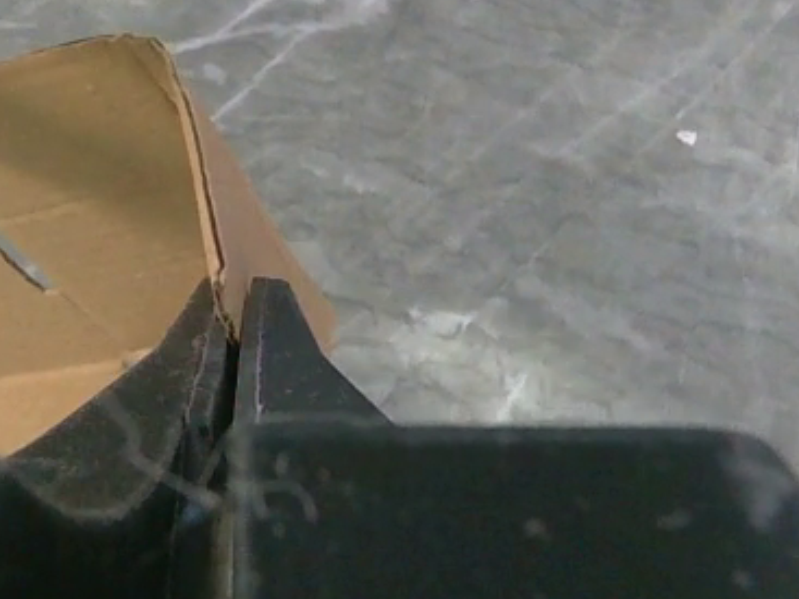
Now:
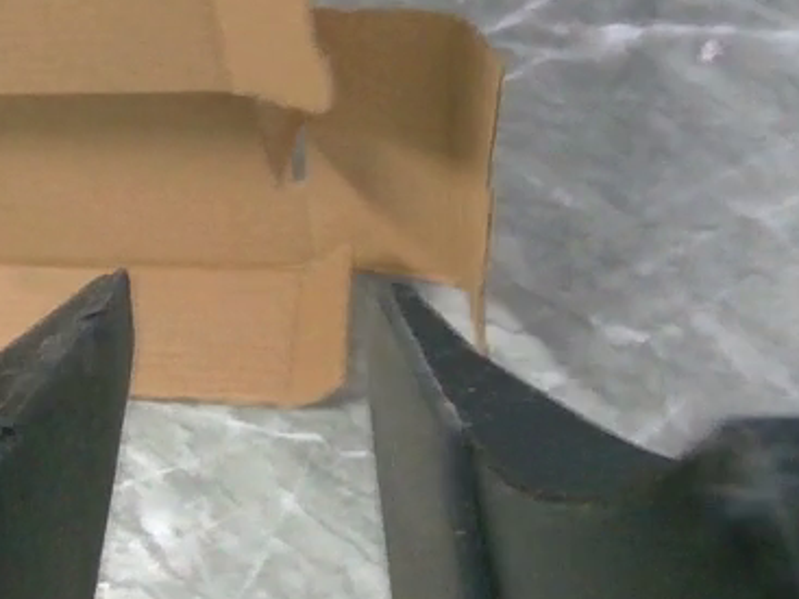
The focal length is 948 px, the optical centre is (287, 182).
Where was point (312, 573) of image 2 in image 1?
out of view
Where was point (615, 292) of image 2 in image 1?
[429, 276]
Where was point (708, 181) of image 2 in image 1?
[502, 130]
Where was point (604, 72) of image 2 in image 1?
[371, 35]
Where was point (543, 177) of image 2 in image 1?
[329, 166]
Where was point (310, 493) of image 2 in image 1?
hidden
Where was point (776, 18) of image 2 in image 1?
out of view
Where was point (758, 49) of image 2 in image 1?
out of view
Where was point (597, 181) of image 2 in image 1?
[387, 157]
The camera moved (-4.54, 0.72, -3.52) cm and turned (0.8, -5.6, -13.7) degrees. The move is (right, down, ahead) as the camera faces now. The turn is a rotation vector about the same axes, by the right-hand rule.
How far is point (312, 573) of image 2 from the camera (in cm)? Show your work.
Match in image 1: out of view, so can't triangulate
Depth: about 28.8 cm
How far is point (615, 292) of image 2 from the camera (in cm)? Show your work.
Match in image 1: (429, 276)
Lens distortion: small
With the camera's turn undone = (429, 276) rotated by (-0.8, 5.6, 13.7) degrees = (496, 334)
Shift in x = 496 - 615 = -119 px
Pixels from centre = 496 - 287 = 209 px
Depth = (focal length * move right - pixels from centre * move ahead) / shift = (948 * (-4.54) - 209 * (-3.52)) / (-119) = (-4303.92 - (-735.68)) / (-119) = -3568.24 / (-119) = 30.0 cm
